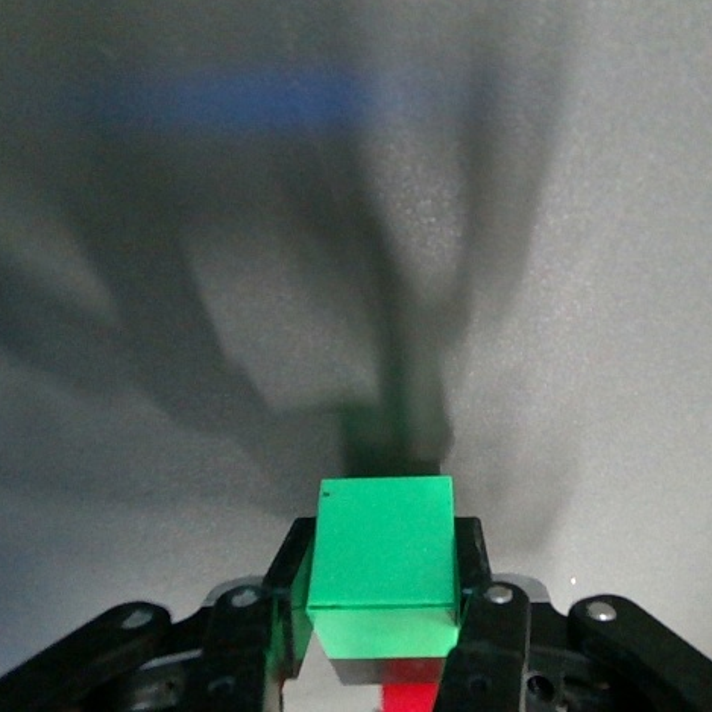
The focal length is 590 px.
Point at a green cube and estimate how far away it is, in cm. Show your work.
Pixel: (386, 563)
Opposite edges: (379, 479), (385, 661)
Size in the image = √((385 − 379)² + (661 − 479)²) = 182 px
True size ≈ 4.6 cm
Distance from the camera = focal length × true size ÷ size in the image = 590 × 4.6 ÷ 182 = 14.9 cm
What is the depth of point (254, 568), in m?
0.195
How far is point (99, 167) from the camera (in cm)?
10.2
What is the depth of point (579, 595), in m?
0.229
